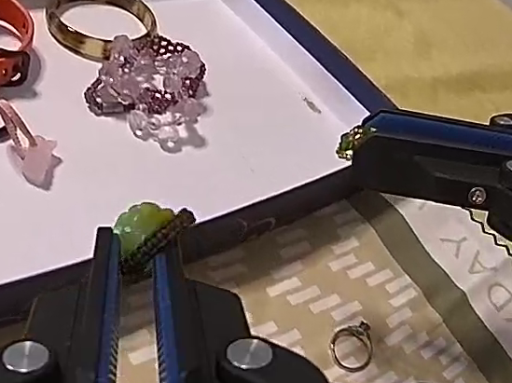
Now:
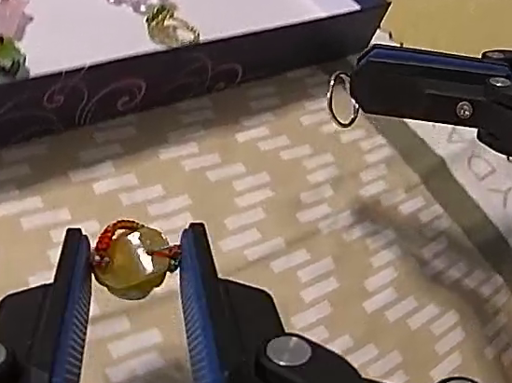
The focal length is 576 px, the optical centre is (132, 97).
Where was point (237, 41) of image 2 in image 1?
[274, 200]
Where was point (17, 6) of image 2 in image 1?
[45, 149]
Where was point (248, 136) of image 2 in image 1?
[279, 290]
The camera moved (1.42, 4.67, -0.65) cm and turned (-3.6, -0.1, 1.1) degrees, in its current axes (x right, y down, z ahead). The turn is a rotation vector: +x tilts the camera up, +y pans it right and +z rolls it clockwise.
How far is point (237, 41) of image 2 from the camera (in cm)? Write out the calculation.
Match in image 1: (274, 200)
Lens distortion: small
Corrected for the turn = (274, 200) rotated by (3.6, 0.1, -1.1) degrees = (275, 160)
Shift in y = 160 - 41 = 119 px
Pixels from centre = 160 - 97 = 63 px
Depth = (focal length × move down - pixels from centre × move ahead) / shift = (576 × 4.67 - 63 × (-0.65)) / 119 = (2689.92 - (-40.95)) / 119 = 2730.87 / 119 = 22.9 cm
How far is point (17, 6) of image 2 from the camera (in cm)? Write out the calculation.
Match in image 1: (45, 149)
Lens distortion: small
Corrected for the turn = (45, 149) rotated by (3.6, 0.1, -1.1) degrees = (47, 114)
Shift in y = 114 - 6 = 108 px
Pixels from centre = 114 - 97 = 17 px
Depth = (focal length × move down - pixels from centre × move ahead) / shift = (576 × 4.67 - 17 × (-0.65)) / 108 = (2689.92 - (-11.05)) / 108 = 2700.97 / 108 = 25.0 cm
